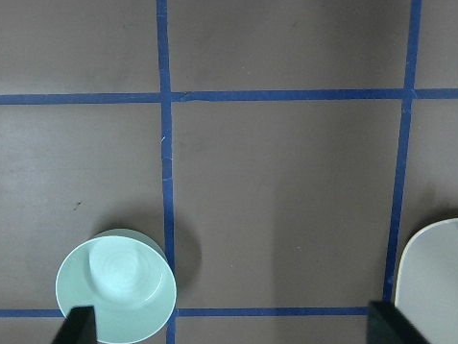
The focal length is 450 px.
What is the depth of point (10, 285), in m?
0.498
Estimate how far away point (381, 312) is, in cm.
13.5
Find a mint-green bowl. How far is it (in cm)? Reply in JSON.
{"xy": [118, 272], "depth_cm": 49.1}
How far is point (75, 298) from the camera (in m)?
0.471
